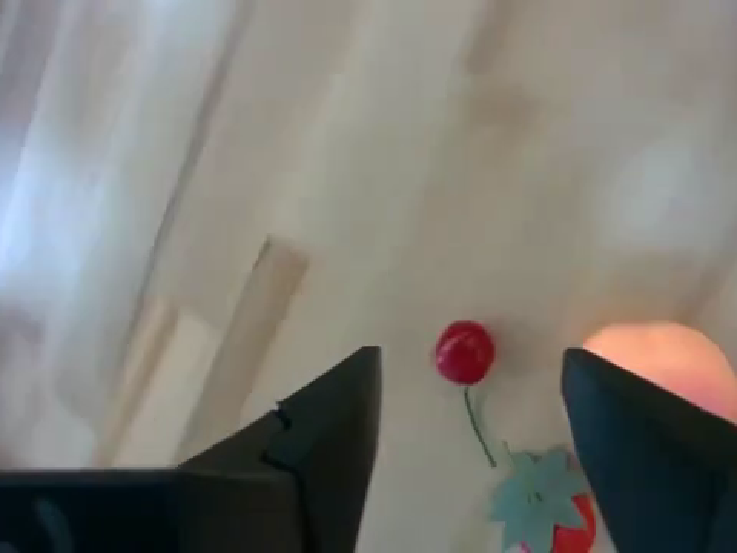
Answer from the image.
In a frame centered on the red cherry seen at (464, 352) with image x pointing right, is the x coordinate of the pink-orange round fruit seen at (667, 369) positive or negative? Positive
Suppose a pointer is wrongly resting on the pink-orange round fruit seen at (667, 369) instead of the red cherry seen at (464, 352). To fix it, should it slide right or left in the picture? Left
